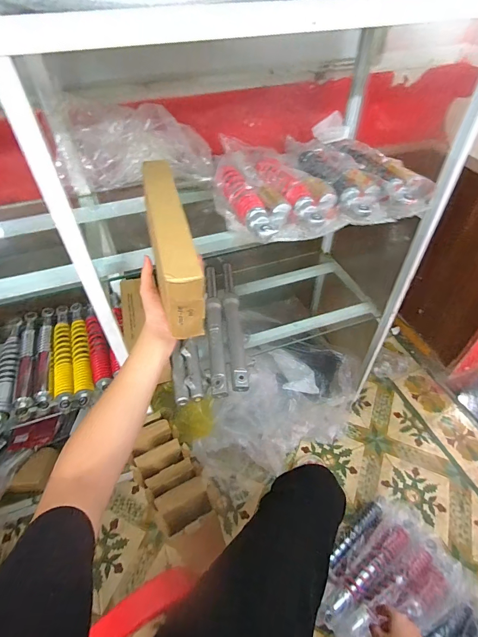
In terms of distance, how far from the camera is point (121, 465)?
45.2 cm

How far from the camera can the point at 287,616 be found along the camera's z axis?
0.54 meters

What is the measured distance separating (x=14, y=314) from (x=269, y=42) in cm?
103.5

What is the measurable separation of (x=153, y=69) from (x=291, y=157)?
0.37m

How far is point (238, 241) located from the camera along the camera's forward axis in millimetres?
680

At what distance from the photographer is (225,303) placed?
1.02 m

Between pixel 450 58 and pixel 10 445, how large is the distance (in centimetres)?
179.1

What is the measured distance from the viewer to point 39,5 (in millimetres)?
382

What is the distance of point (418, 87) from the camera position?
104.9 cm

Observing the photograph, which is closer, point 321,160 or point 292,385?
point 321,160

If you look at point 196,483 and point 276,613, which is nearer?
point 276,613

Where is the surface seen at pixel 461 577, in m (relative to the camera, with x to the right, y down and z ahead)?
(0.577, 0.673, 0.878)

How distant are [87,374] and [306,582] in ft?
2.13

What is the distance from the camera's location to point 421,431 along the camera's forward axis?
1255 mm

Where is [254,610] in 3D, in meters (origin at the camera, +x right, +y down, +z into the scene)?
(0.025, 0.470, 0.544)

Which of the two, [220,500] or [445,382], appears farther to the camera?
[445,382]

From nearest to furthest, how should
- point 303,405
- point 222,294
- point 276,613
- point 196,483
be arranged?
point 276,613
point 196,483
point 222,294
point 303,405

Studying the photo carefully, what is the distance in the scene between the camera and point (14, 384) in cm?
83.8

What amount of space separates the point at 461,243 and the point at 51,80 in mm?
1238

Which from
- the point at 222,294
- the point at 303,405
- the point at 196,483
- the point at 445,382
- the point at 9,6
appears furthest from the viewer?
the point at 445,382

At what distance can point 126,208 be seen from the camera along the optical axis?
2.769ft

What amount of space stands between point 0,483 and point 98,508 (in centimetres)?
82.8

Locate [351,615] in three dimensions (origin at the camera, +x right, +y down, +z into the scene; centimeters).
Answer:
(27.9, 73.5, 83.8)
